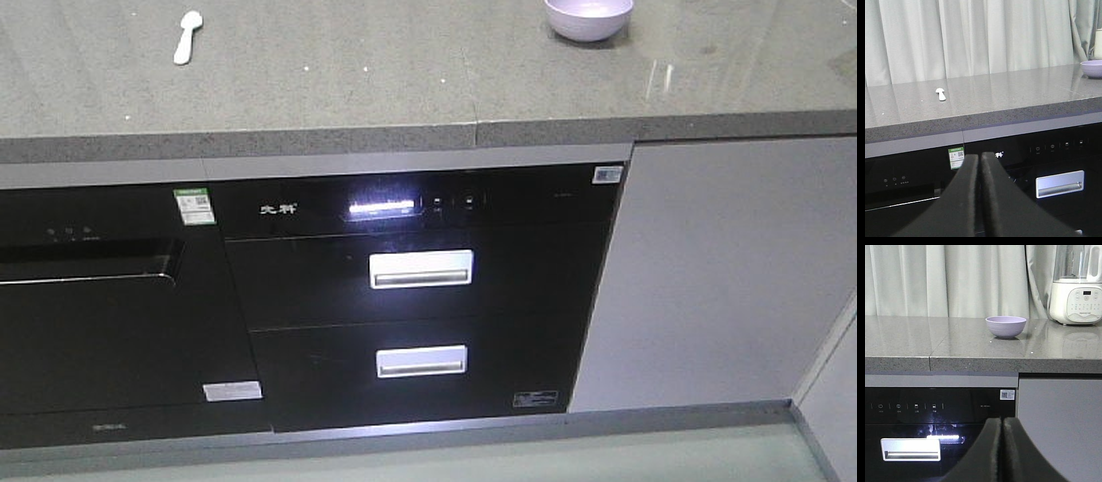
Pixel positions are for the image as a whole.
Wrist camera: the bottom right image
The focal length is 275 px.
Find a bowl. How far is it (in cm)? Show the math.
Location: (1006, 326)
Edges: (988, 327), (1024, 327)
Apparent span = 1024 - 988 = 36 px
Real span ~ 11.7 cm
Depth = focal length * real span / apparent span = 275 * 11.7 / 36 = 89.4 cm
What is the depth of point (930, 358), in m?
0.693
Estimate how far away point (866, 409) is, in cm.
75.2
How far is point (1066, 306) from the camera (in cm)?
108.4
